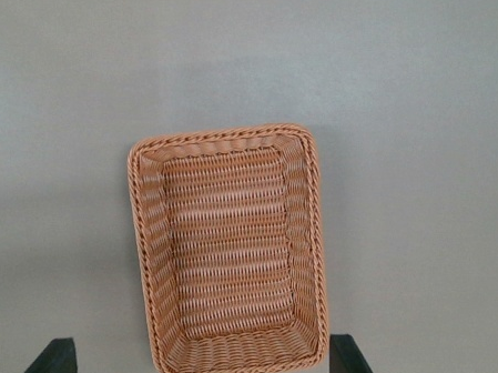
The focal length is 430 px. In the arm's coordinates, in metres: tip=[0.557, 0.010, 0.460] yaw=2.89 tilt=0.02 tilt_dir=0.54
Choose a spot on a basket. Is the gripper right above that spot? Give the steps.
Basket: at (150, 252)
Going straight down, the gripper lands at: (225, 188)
Error right in the image ~ -0.102 m
Error up in the image ~ -0.080 m
Image right, in the arm's axes = (cos(yaw), sin(yaw)) = (cos(2.89), sin(2.89)) = (-0.969, 0.249)
Image up, in the arm's axes = (-sin(yaw), cos(yaw)) = (-0.249, -0.969)
Move = error right * image right + error up * image up = -0.102 * (-0.969, 0.249) + (-0.080) * (-0.249, -0.969) = (0.119, 0.052) m
New position = tip + move = (0.557, 0.010) + (0.119, 0.052) = (0.676, 0.062) m
Distance to move = sqrt(0.119**2 + 0.052**2) = 0.130 m
Lined up (within 0.02 m)? 0.130 >= 0.02, so no
